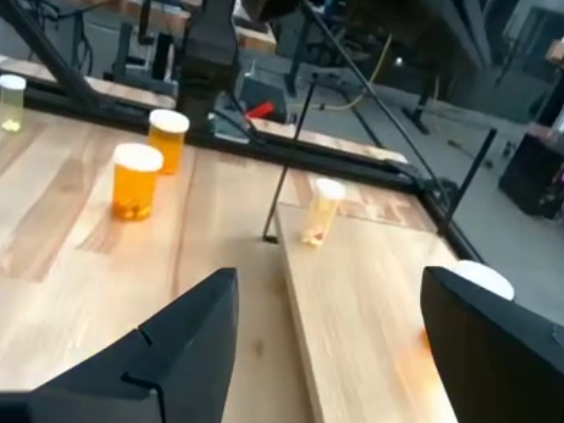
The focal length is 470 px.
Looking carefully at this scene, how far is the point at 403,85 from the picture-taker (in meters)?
4.87

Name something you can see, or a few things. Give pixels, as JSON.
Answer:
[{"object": "white cap", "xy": [488, 276]}]

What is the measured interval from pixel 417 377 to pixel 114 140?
47.9cm

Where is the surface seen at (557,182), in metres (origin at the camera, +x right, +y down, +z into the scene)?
(1.983, -0.213, 3.280)

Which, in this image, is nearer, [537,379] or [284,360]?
[537,379]

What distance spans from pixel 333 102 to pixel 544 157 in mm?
1934

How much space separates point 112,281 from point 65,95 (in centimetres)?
38.0

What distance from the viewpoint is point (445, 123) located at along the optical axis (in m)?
4.97

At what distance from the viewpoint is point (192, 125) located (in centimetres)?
66.3

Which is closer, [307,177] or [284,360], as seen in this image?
[284,360]

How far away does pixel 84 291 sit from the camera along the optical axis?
0.37 metres

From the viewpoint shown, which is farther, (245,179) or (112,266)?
(245,179)

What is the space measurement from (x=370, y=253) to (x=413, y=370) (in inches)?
5.66

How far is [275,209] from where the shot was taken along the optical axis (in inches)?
19.09

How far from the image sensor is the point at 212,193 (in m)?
0.57

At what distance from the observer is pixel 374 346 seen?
342mm

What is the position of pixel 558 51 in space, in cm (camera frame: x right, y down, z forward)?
(265.1, -153.5, 435.0)

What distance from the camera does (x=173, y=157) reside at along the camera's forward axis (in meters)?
0.57
